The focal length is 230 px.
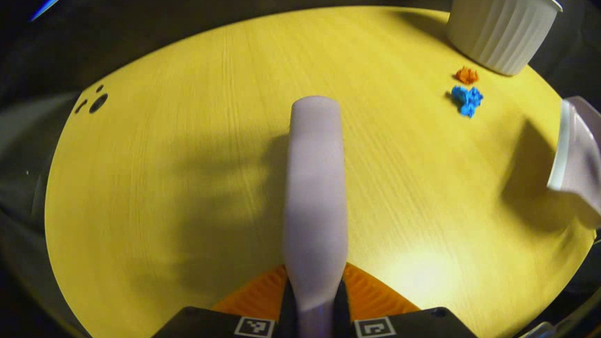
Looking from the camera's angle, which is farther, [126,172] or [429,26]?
[429,26]

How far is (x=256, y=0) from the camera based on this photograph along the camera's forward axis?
295 millimetres

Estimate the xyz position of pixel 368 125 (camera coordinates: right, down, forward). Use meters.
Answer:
(0.069, -0.050, 0.215)

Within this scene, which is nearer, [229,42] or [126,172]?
[126,172]

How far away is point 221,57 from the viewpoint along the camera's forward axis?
0.940 feet

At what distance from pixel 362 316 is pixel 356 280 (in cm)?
3.4

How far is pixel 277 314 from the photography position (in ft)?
0.272

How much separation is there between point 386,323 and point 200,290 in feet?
0.503

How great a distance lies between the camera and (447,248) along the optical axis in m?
0.154

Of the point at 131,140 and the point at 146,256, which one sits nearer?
the point at 146,256

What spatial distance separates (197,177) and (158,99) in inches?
6.48

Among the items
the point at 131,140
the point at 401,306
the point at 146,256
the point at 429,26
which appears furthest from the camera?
the point at 429,26

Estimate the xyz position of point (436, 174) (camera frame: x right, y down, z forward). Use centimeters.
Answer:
(13.2, 0.7, 18.9)

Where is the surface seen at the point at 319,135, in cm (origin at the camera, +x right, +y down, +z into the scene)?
(1.1, -2.4, 13.7)

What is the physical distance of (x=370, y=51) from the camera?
0.916ft

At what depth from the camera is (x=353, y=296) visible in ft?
0.318

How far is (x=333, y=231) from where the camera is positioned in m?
0.110

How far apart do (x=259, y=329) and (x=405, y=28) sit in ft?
1.668

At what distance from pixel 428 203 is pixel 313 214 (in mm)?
125

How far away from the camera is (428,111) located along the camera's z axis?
22.5 cm

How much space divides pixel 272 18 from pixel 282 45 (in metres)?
0.136

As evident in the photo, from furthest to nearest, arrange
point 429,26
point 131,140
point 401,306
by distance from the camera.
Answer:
point 429,26 → point 131,140 → point 401,306

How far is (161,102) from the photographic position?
0.821 ft
